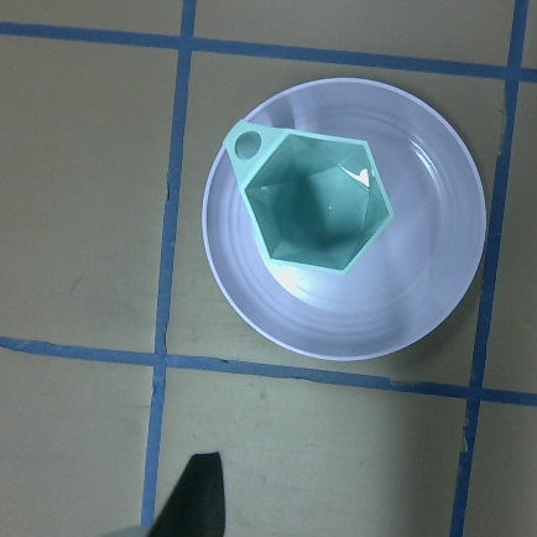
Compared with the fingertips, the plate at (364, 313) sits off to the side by 0.4 cm to the left.
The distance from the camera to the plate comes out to 42.9 cm.
